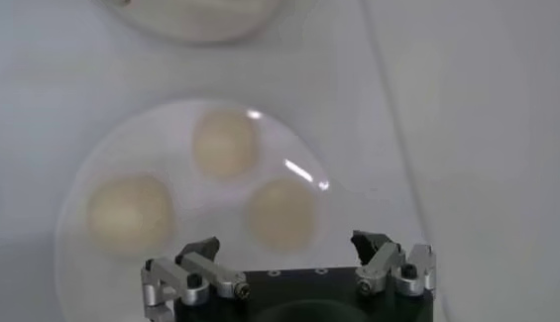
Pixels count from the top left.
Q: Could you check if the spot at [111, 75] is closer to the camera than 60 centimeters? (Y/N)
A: Y
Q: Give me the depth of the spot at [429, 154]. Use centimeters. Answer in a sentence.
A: Looking through the camera, the spot at [429, 154] is about 49.7 centimeters away.
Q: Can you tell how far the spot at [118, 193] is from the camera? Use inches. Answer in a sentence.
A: From the lens, the spot at [118, 193] is about 13.7 inches away.
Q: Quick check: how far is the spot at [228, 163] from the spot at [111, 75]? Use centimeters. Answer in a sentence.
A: In the real scene, the spot at [228, 163] and the spot at [111, 75] are separated by 17.6 centimeters, point to point.
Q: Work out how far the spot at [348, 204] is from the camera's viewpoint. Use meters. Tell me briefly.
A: The spot at [348, 204] sits 0.478 meters from the camera.
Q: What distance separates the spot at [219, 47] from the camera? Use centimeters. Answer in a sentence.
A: The camera sees the spot at [219, 47] at a depth of 46.4 centimeters.
